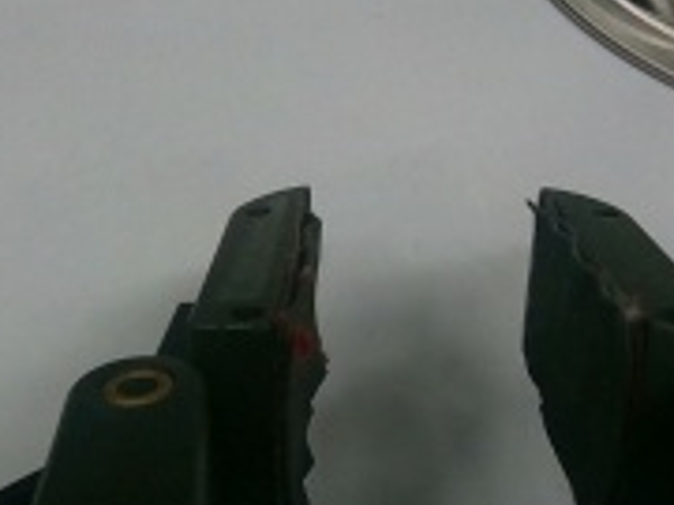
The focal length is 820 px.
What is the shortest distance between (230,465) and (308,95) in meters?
0.10

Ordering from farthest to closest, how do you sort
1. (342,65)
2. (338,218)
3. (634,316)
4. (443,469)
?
(342,65), (338,218), (443,469), (634,316)

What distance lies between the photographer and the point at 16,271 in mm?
131

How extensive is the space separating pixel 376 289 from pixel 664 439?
6.7 cm

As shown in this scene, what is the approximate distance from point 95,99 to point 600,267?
0.362 feet

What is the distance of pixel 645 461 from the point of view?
0.215 feet

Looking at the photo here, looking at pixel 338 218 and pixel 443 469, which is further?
pixel 338 218

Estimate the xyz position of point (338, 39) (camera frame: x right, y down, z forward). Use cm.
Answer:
(0.0, -4.2, 16.0)

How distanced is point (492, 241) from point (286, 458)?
0.07 m

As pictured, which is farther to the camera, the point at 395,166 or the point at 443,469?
the point at 395,166

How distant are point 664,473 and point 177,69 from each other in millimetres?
119

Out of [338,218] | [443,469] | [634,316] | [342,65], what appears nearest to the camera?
[634,316]

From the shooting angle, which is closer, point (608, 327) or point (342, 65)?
point (608, 327)

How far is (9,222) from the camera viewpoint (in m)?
0.14

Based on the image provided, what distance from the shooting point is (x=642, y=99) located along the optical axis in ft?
0.49

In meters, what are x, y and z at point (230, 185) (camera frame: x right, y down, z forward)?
(-0.018, -0.012, 0.140)

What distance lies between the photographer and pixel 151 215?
0.449 ft

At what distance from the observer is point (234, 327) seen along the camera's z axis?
6.6 cm

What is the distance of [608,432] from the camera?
0.220ft

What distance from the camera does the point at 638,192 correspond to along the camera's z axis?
0.454ft

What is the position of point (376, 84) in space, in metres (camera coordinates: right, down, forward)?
(0.007, -0.032, 0.153)

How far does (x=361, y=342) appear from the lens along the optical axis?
12.3cm
